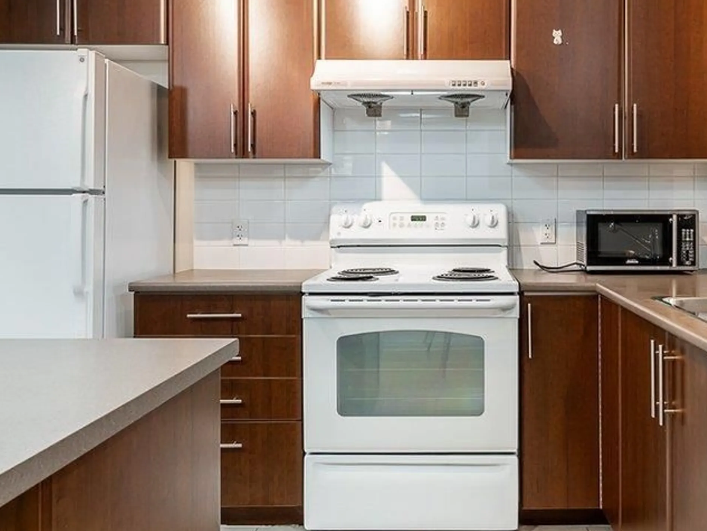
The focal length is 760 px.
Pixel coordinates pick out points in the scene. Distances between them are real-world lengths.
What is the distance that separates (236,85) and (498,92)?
1.08 meters

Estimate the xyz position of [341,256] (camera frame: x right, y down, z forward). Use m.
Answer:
(-0.04, -0.05, 3.33)

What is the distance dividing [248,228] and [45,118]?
101cm

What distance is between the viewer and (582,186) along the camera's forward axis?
10.8 ft

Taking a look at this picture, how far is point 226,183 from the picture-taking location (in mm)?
3539

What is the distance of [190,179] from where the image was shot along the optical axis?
3555mm

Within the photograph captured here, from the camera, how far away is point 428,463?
2829mm

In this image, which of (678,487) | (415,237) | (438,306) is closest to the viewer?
(678,487)

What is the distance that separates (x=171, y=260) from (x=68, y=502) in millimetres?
2588

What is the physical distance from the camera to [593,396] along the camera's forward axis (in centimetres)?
277

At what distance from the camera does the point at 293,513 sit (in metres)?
2.99

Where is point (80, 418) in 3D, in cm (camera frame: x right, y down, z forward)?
(-33, 18, 101)

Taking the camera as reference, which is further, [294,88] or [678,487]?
[294,88]

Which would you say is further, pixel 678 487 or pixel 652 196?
pixel 652 196

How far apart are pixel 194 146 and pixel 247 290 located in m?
0.70

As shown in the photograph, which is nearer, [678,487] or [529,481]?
[678,487]

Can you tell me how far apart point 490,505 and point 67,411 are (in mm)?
2068

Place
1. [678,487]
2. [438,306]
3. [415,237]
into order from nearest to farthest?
[678,487]
[438,306]
[415,237]

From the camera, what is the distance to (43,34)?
3.29 m

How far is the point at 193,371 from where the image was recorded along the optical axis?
1320mm

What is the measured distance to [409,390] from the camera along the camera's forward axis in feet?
9.34

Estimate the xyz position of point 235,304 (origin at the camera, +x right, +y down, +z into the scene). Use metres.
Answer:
(-0.43, 0.14, 2.96)

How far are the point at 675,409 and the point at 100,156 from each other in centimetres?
212
